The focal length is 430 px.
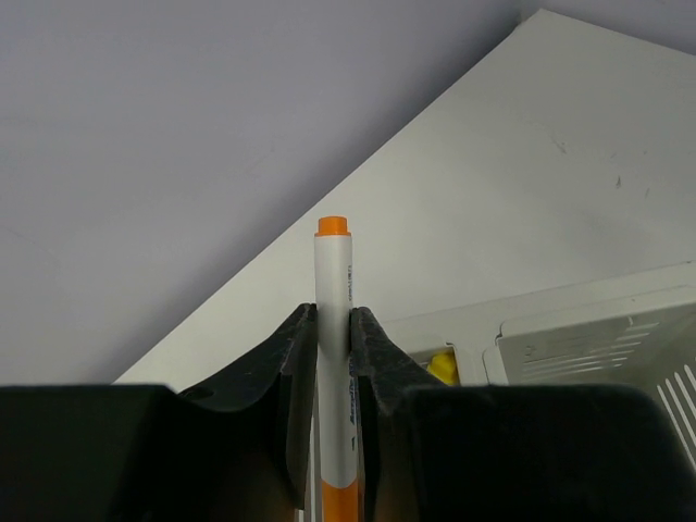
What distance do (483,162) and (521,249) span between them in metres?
0.088

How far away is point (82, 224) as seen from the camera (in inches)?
11.46

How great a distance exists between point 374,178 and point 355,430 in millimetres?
274

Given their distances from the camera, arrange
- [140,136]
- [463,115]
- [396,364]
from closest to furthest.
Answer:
[396,364]
[140,136]
[463,115]

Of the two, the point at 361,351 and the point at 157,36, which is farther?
the point at 157,36

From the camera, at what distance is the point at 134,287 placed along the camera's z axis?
346 mm

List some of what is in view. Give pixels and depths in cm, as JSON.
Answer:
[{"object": "box", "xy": [588, 338], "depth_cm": 16.8}, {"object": "orange-tipped pen", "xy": [333, 284], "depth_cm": 13.9}]

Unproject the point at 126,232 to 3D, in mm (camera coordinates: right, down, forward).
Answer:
(-167, -26, 314)

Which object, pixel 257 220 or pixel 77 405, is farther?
pixel 257 220

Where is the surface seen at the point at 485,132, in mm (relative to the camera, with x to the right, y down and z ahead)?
(116, -116, 364)

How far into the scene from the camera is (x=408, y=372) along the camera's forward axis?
3.39 inches

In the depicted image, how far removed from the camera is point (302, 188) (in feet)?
1.293

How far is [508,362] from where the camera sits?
0.184 metres

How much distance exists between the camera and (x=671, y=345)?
17.5 cm

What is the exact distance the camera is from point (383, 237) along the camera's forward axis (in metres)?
0.348

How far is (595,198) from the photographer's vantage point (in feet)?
1.007

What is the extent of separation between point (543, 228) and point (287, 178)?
0.700 feet

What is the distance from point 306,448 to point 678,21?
42.8cm
